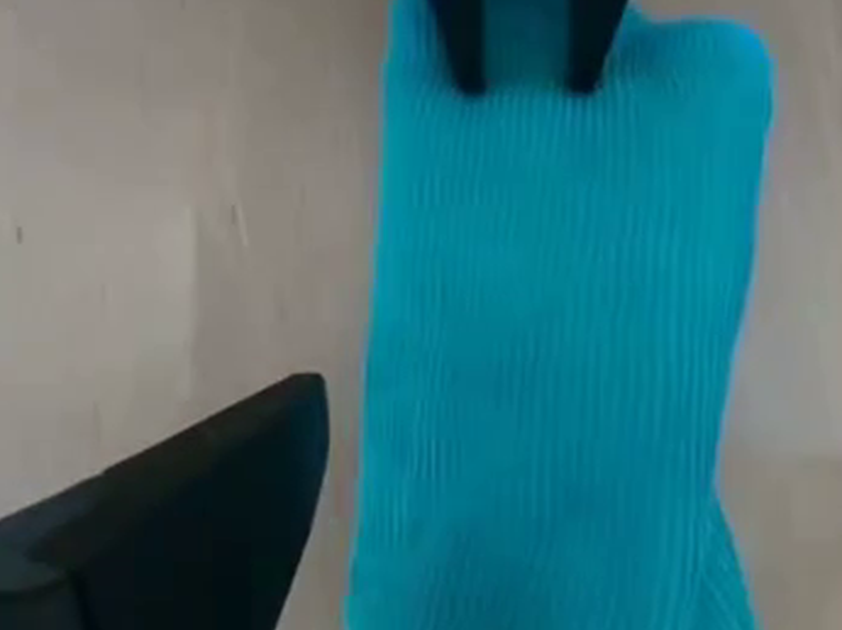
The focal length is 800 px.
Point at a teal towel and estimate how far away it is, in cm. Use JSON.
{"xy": [550, 614], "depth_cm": 14.8}
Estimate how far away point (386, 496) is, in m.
0.151
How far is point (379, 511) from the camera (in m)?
0.150
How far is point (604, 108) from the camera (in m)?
0.165
